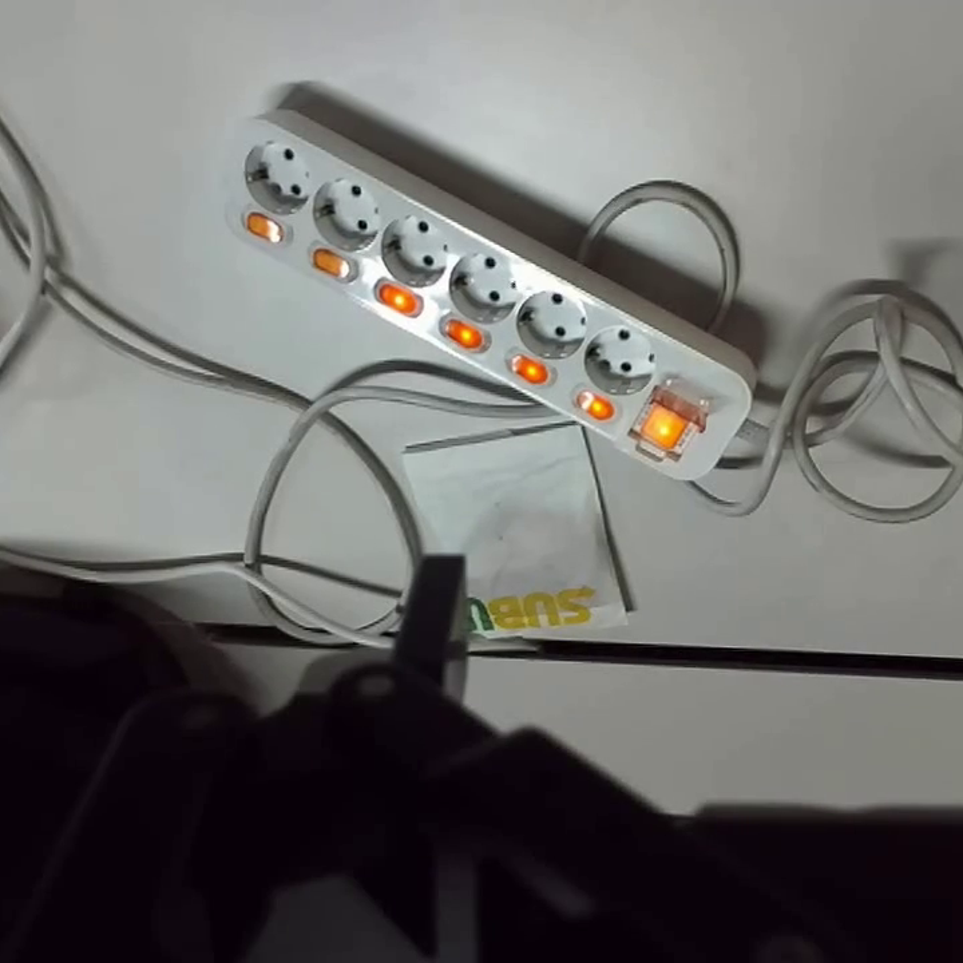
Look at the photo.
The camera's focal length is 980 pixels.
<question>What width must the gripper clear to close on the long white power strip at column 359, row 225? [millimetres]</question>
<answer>78</answer>
